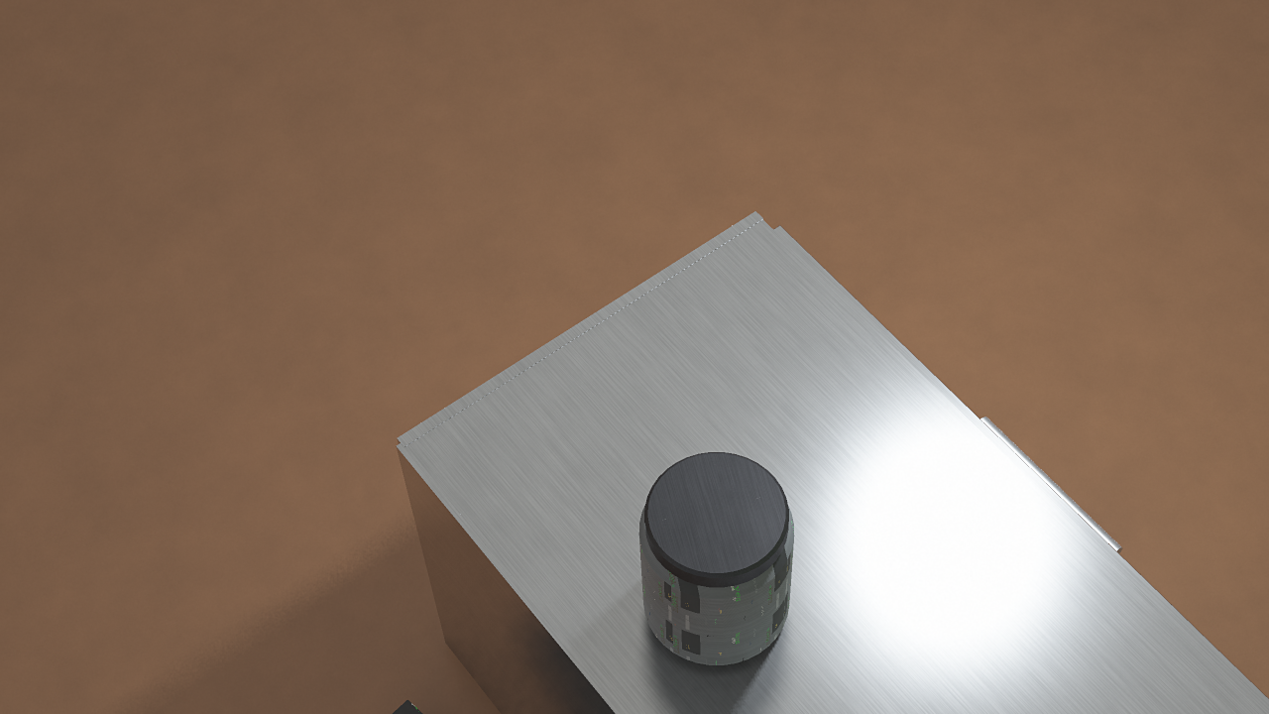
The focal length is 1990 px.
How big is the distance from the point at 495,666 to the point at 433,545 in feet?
0.35

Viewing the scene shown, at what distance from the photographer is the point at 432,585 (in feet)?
4.63

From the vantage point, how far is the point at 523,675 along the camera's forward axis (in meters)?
1.31

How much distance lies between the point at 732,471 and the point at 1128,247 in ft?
2.26

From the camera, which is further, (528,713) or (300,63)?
(300,63)

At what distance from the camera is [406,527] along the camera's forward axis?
1.55 metres

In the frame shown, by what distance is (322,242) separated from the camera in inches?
67.26

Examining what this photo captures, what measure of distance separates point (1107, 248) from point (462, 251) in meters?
0.55

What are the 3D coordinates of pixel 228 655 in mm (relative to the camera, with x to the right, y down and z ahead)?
(-304, 224, 1491)

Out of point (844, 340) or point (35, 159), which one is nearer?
point (844, 340)

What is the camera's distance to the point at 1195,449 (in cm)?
156.5

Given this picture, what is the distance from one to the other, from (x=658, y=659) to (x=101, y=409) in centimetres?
64.9

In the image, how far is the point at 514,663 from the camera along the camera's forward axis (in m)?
1.32

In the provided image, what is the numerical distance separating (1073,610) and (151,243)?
89.7 cm

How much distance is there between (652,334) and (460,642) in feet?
0.97

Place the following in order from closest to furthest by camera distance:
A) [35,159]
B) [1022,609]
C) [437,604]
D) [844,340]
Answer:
1. [1022,609]
2. [844,340]
3. [437,604]
4. [35,159]

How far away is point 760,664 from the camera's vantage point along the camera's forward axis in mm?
1166

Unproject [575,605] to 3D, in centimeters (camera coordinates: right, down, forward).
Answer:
(-3.5, 14.9, 119.1)

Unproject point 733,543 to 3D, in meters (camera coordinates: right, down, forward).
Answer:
(0.054, 0.102, 1.087)

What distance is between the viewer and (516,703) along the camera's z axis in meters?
1.39

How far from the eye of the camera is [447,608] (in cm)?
141.0

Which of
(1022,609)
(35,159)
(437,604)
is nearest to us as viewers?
(1022,609)
